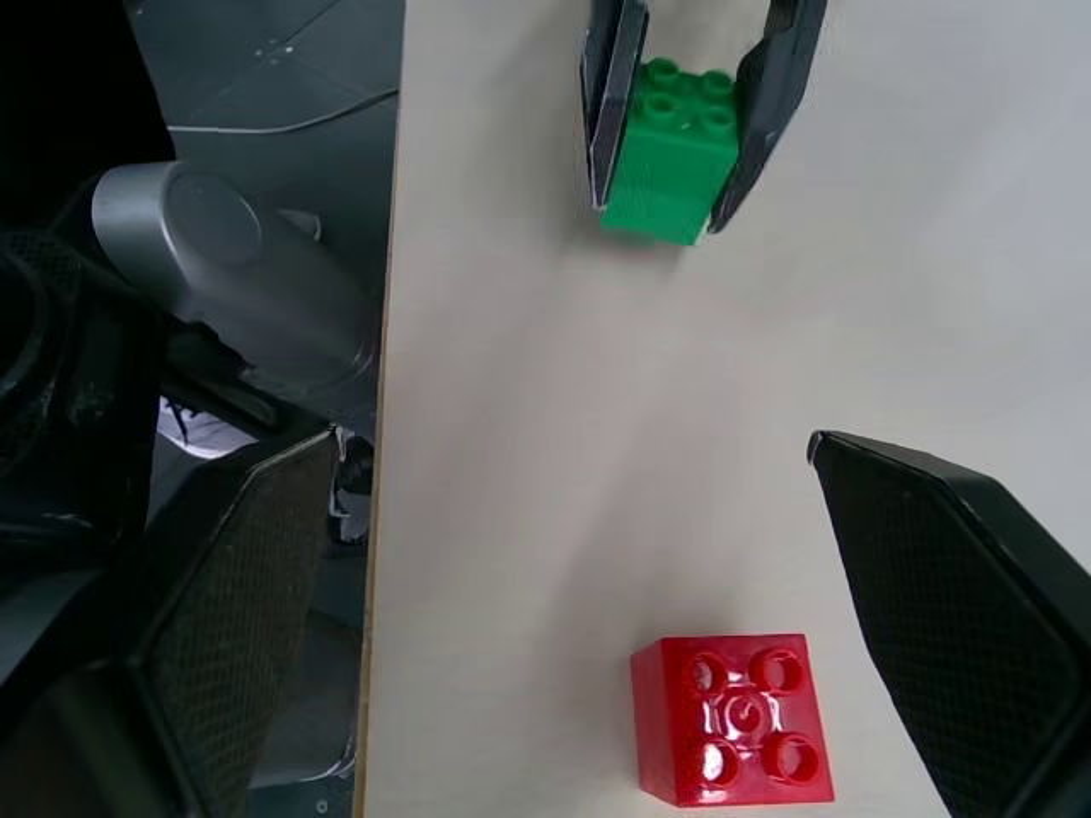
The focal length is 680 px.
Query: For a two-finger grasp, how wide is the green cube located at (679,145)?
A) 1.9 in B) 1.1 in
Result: B)
